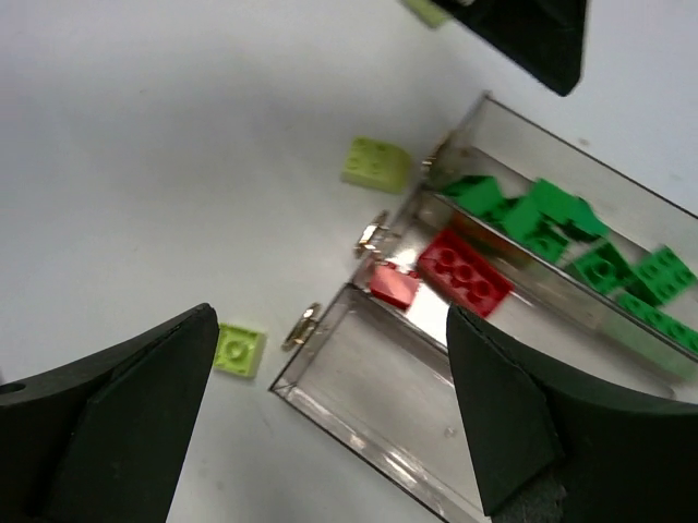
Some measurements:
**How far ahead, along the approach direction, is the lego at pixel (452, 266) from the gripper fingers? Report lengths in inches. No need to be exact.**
4 in

